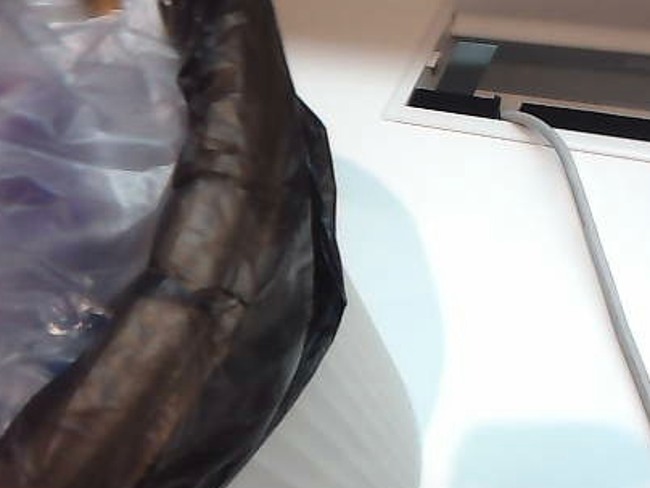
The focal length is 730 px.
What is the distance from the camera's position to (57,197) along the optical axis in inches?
6.07

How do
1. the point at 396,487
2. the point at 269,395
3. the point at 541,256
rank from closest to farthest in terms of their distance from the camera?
the point at 269,395, the point at 396,487, the point at 541,256

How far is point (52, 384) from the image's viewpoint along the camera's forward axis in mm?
136

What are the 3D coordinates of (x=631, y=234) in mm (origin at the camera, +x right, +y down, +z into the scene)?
(168, -5, 390)

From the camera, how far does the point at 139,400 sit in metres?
0.13

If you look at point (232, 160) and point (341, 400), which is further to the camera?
point (341, 400)

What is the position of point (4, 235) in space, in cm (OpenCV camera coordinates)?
(-6.3, -0.1, 15.3)

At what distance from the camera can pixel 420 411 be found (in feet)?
1.25

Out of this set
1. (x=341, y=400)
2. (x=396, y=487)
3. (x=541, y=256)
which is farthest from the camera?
(x=541, y=256)

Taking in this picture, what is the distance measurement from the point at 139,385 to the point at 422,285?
0.992 ft

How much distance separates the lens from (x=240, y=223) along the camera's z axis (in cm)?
14.5

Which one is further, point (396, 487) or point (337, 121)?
point (337, 121)

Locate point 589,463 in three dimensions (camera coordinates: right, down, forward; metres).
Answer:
(0.125, 0.104, 0.335)

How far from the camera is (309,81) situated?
551 millimetres

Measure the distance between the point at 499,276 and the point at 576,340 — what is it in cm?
5.8

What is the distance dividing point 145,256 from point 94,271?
11 millimetres

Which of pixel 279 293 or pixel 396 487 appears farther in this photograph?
pixel 396 487

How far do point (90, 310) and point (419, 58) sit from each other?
0.41 metres

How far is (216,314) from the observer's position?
139 mm

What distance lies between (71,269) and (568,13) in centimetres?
41.6

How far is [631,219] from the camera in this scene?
394mm

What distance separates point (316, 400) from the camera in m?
0.23

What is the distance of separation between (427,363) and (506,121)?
0.17 m
